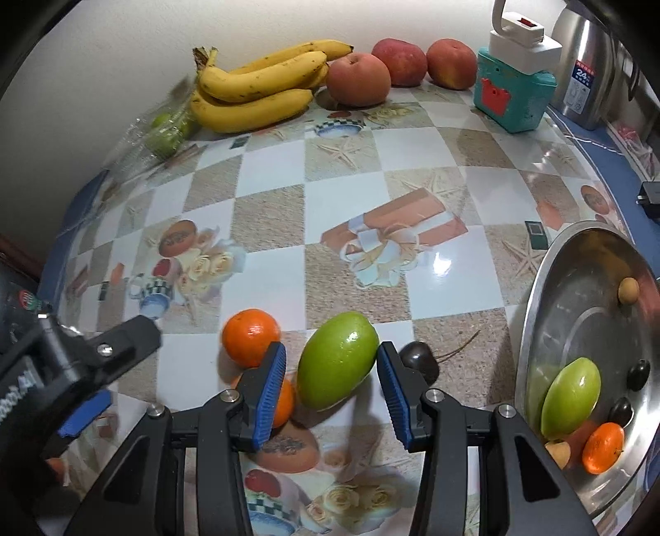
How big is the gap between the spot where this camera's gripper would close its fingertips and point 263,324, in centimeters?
4.2

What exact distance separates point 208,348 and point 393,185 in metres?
0.190

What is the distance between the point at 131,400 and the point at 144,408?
2.2cm

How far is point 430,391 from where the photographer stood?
75mm

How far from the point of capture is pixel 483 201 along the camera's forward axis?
0.167 m

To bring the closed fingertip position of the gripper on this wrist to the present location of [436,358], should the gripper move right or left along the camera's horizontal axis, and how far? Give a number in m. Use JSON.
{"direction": "right", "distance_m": 0.064}

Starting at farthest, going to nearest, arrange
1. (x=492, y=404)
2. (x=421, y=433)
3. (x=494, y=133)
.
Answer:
(x=494, y=133) > (x=492, y=404) > (x=421, y=433)

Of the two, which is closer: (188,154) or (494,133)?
(494,133)

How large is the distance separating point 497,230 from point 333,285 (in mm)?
131

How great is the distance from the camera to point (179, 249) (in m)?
0.209

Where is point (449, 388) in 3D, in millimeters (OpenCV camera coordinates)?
(73, 63, 131)

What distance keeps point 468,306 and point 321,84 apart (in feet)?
1.017

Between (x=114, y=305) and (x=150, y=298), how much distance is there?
0.072 m

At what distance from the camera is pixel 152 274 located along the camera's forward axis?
206mm

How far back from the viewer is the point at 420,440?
0.061 metres

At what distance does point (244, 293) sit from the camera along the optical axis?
0.585ft

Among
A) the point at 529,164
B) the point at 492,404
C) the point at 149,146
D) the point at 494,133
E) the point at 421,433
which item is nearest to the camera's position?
the point at 421,433

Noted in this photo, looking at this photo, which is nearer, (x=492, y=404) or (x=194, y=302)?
(x=492, y=404)

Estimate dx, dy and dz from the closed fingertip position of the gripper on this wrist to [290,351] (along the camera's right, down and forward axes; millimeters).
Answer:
(-26, 7, 29)

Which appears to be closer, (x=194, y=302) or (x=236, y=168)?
(x=194, y=302)

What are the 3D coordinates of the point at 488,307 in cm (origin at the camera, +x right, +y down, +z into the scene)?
(10.5, 1.6, 14.2)

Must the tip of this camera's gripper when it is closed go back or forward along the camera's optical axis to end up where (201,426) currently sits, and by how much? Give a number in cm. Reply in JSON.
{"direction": "back", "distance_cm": 6.9}

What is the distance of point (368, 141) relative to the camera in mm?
210

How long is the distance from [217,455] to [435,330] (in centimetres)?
13.5

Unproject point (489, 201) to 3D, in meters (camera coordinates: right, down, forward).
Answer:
(0.129, -0.066, 0.166)

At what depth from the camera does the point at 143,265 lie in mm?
214

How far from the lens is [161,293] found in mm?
195
